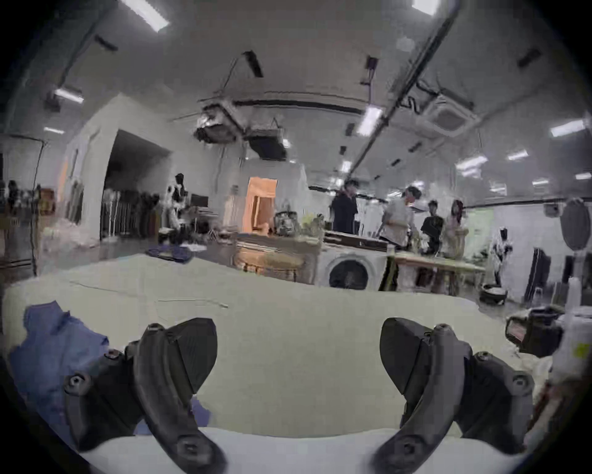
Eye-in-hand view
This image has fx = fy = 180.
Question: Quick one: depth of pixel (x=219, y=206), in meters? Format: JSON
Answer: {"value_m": 5.733}

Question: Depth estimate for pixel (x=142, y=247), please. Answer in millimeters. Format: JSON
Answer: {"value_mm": 2598}

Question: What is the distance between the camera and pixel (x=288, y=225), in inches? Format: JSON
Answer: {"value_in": 64.8}

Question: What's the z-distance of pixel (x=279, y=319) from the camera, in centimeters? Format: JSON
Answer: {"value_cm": 52.1}

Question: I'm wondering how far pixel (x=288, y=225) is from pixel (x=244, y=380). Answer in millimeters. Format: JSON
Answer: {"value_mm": 1444}

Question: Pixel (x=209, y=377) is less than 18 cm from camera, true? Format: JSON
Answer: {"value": false}

